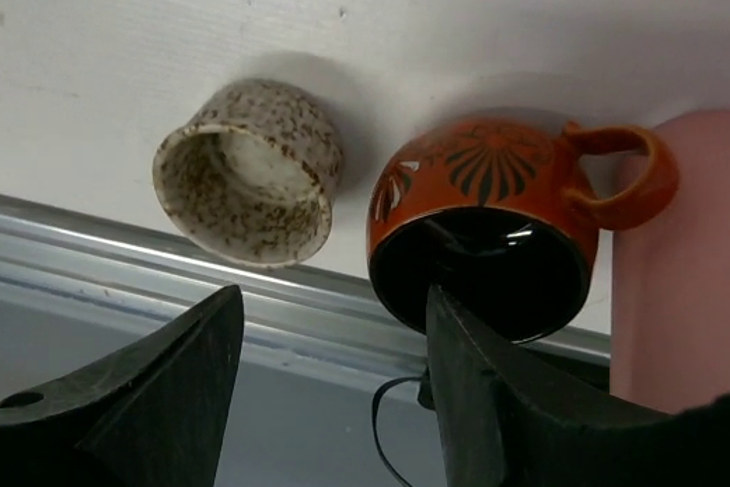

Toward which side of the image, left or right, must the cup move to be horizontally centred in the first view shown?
right
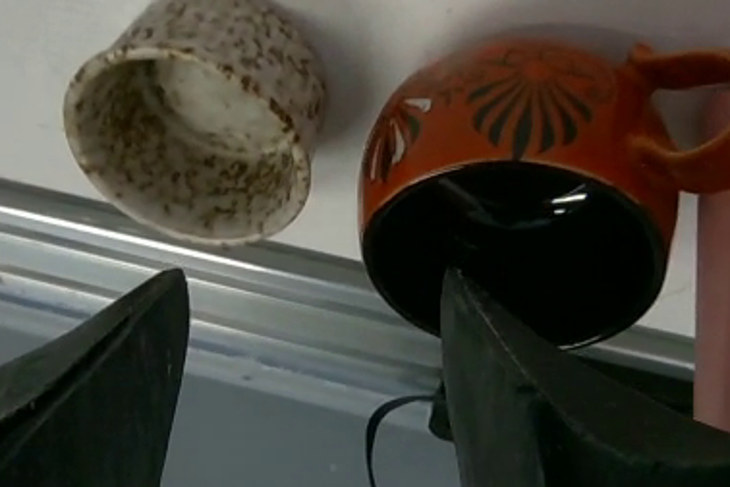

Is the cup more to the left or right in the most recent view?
left
